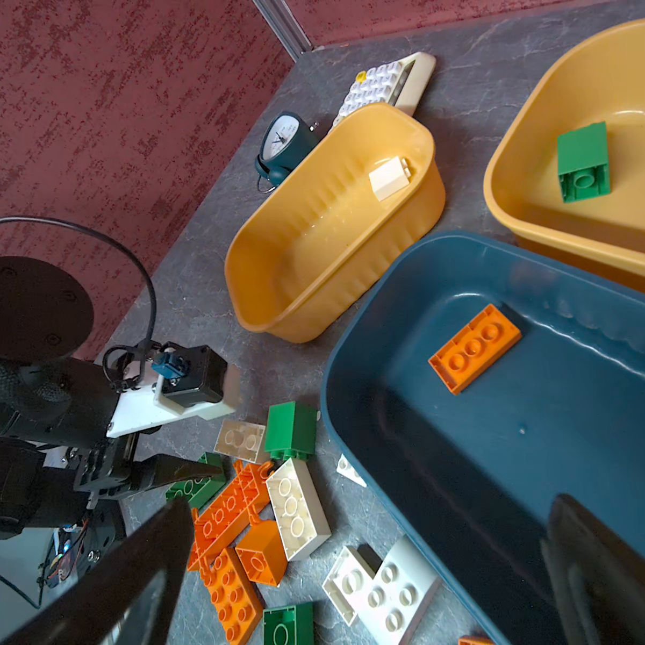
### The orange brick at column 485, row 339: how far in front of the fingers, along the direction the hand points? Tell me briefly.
Roughly 17.3 centimeters.

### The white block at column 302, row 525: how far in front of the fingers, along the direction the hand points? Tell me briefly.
Roughly 12.0 centimeters.

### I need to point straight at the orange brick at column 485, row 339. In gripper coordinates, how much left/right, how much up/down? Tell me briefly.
The gripper should go 9.0 centimeters right and 4.7 centimeters down.

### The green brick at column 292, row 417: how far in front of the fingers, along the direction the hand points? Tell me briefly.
Roughly 18.4 centimeters.

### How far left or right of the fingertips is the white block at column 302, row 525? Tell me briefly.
Close to 4.8 centimeters left.

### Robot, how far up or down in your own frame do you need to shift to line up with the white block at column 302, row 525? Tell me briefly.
A correction of 17.2 centimeters down.

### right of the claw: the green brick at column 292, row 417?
No

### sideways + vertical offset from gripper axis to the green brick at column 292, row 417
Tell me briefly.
Move the gripper 6.4 centimeters left and 12.8 centimeters down.

